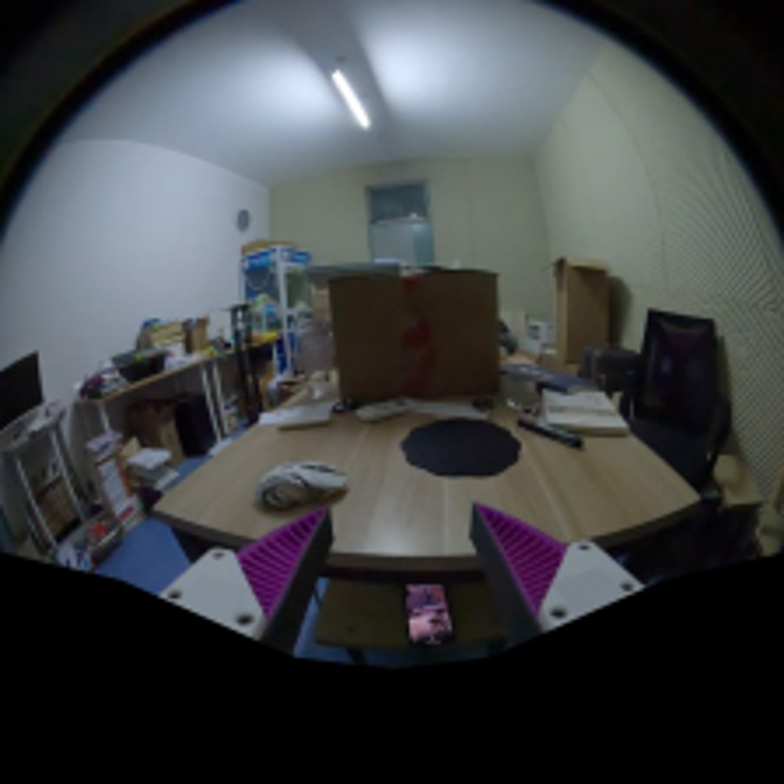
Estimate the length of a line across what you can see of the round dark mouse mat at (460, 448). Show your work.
True span: about 19.4 cm
Edge pixels: (404, 448), (519, 448)
Span in the image = 519 - 404 = 115 px
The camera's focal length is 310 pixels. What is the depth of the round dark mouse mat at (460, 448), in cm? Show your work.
Depth = focal length * true span / span in the image = 310 * 19.4 / 115 = 52.3 cm
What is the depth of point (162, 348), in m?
1.93
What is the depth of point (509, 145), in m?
2.72
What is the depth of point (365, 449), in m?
0.52
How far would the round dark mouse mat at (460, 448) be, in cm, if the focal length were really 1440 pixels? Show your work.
Depth = focal length * true span / span in the image = 1440 * 19.4 / 115 = 242.9 cm
